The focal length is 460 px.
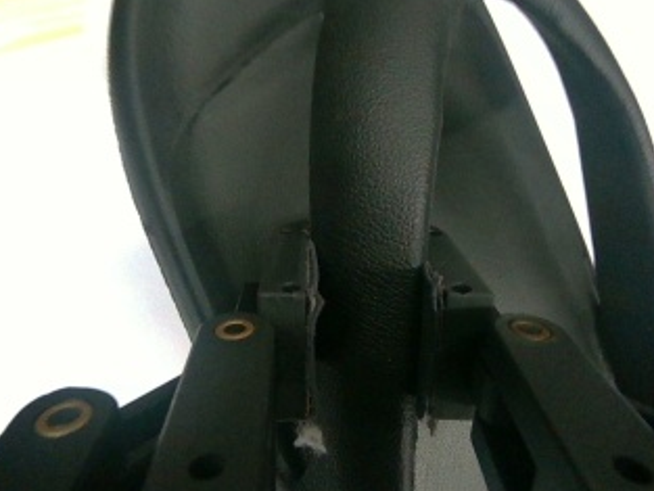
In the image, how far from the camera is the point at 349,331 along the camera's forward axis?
3.41 inches

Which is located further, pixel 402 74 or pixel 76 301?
pixel 76 301

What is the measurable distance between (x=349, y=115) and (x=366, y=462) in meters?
0.066

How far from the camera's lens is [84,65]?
0.987ft

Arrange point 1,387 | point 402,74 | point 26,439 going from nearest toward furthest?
point 26,439
point 402,74
point 1,387

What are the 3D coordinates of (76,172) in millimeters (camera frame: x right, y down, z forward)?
(-166, -48, 293)

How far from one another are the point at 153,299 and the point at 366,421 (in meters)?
0.240

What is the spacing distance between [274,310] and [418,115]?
0.044 meters

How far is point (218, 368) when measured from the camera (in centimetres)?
6.2

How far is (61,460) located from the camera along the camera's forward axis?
4.9 centimetres

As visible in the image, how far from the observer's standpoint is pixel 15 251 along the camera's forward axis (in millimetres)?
282

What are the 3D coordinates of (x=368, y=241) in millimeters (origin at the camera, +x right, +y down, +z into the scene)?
(8, -1, 85)

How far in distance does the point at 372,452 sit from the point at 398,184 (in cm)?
5.1

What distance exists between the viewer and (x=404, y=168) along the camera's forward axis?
84 mm

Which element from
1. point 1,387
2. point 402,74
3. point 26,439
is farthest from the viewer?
point 1,387

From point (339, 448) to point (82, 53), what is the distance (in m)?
0.321

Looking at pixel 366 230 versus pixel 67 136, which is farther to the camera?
pixel 67 136

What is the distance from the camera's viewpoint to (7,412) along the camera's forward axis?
10.72 inches

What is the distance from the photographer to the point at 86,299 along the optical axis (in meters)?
0.287

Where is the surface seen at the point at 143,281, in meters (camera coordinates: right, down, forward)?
(-0.121, 0.023, 0.294)

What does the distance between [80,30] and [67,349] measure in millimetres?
216

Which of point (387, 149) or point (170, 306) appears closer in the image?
point (387, 149)

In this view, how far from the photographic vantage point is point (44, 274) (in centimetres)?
28.4
